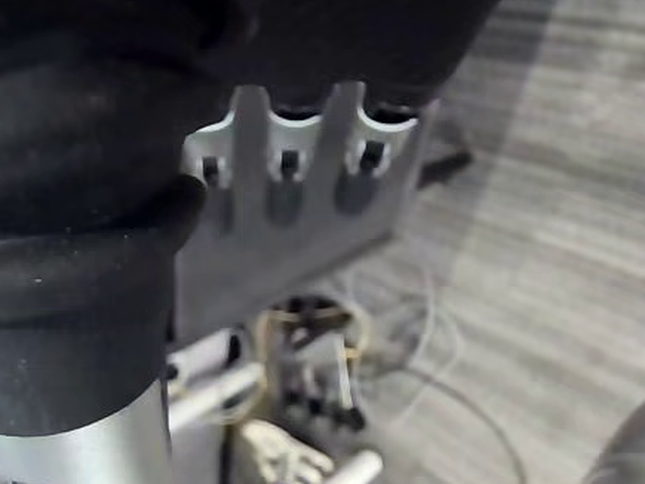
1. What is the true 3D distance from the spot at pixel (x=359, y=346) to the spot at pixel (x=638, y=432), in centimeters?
70.1 centimeters
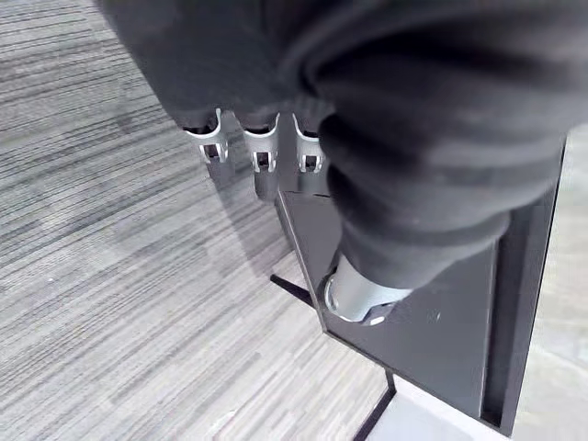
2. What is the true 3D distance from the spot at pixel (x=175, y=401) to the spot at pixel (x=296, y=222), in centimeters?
58.0 centimeters
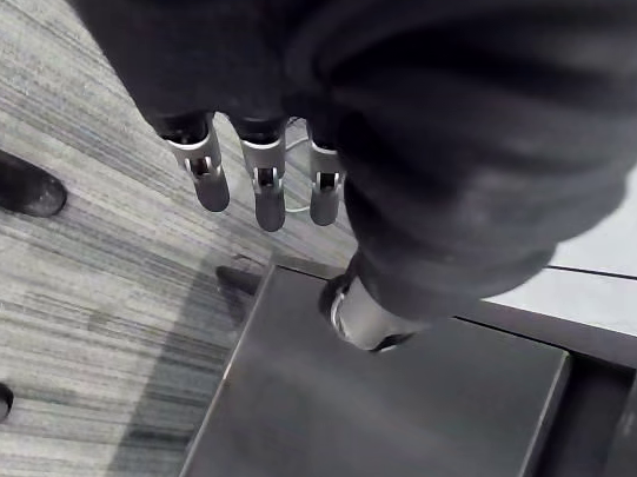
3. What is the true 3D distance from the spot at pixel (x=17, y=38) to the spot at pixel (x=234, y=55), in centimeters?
61.7 centimeters
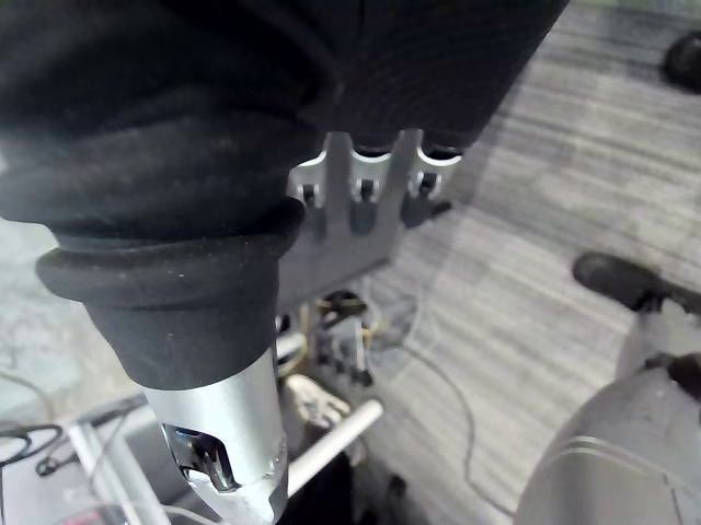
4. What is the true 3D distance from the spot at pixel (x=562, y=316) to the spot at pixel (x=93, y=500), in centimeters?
110.3 centimeters
